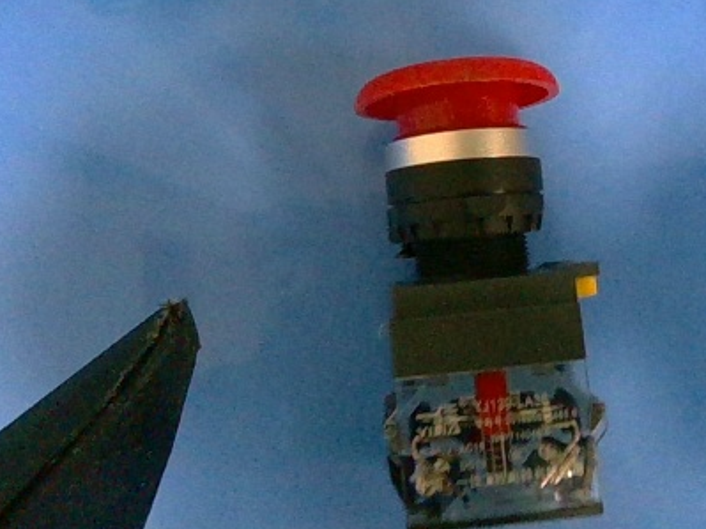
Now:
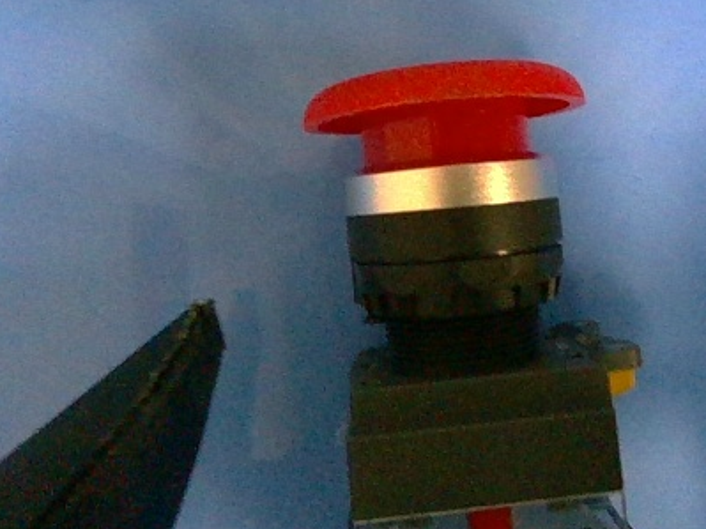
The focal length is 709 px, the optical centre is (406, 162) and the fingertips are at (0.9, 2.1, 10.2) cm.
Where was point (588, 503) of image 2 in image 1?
[560, 369]
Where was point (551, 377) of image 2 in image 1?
[534, 280]
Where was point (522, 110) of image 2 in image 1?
[513, 94]
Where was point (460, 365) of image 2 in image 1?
[468, 274]
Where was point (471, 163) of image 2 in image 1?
[477, 128]
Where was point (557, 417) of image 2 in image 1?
[538, 307]
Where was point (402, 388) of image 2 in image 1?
[427, 287]
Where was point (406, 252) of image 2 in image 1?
[429, 191]
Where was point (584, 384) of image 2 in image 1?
[557, 285]
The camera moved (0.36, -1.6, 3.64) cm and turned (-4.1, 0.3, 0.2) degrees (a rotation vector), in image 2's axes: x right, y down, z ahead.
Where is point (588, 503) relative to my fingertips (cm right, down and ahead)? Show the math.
Match in image 1: (560, 369)
Lens distortion: small
Corrected for the turn = (560, 369) rotated by (4.1, -0.3, -0.2) degrees = (554, 314)
Disparity in y = 314 - 503 = -189 px
Pixels from centre = 314 - 162 = 152 px
Depth = (focal length * move down - pixels from centre * move ahead) / disparity = (709 * (-1.6) - 152 * 3.64) / (-189) = (-1134.4 - 553.28) / (-189) = -1687.68 / (-189) = 8.9 cm
Right of the camera = (x - centre x) * depth / focal length = (588 - 406) * 8.9 / 709 = 2.3 cm
Down from the camera = (y - centre y) * depth / focal length = (503 - 162) * 8.9 / 709 = 4.3 cm
From the fingertips = (right, down, depth) - fingertips = (2.3, 4.3, 8.9) - (0.9, 2.1, 10.2) = (1.4, 2.2, -1.3) cm
Would the fingertips close on that exact spot? maybe
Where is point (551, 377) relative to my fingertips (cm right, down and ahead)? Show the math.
Match in image 1: (534, 280)
Lens distortion: small
Corrected for the turn = (534, 280) rotated by (4.1, -0.3, -0.2) degrees = (529, 228)
Disparity in y = 228 - 377 = -149 px
Pixels from centre = 228 - 162 = 66 px
Depth = (focal length * move down - pixels from centre * move ahead) / disparity = (709 * (-1.6) - 66 * 3.64) / (-149) = (-1134.4 - 240.24) / (-149) = -1374.64 / (-149) = 9.2 cm
Right of the camera = (x - centre x) * depth / focal length = (551 - 406) * 9.2 / 709 = 1.9 cm
Down from the camera = (y - centre y) * depth / focal length = (377 - 162) * 9.2 / 709 = 2.8 cm
From the fingertips = (right, down, depth) - fingertips = (1.9, 2.8, 9.2) - (0.9, 2.1, 10.2) = (1.0, 0.7, -1.0) cm
Would the fingertips close on that exact spot? yes
